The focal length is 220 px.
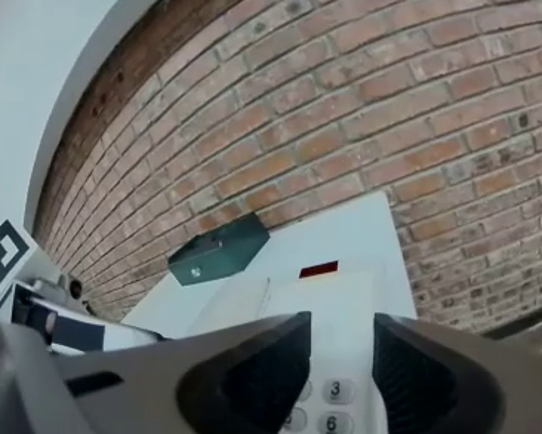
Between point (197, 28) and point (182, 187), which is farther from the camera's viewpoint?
point (182, 187)

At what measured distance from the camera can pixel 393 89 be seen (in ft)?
1.197

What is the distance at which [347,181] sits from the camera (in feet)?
1.586

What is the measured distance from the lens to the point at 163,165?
2.193ft

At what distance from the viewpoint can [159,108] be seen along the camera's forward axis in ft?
1.959

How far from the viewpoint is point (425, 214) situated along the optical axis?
0.441m

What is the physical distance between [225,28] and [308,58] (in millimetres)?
219

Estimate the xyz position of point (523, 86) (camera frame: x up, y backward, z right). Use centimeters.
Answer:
(28.6, -23.2, 51.2)

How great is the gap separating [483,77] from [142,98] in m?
0.870

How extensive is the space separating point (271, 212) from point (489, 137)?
0.558 metres

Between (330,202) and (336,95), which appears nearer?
(336,95)

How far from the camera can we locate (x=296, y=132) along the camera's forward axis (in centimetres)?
48.1

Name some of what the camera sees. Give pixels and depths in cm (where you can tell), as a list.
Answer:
- keypad (316,425)
- brick wall (456,92): 31.1 cm

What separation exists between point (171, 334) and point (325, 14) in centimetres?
71.9

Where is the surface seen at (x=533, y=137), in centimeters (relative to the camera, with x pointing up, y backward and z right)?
(18.2, -25.9, 57.1)

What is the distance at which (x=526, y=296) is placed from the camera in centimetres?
40.5

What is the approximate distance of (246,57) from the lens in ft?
1.487
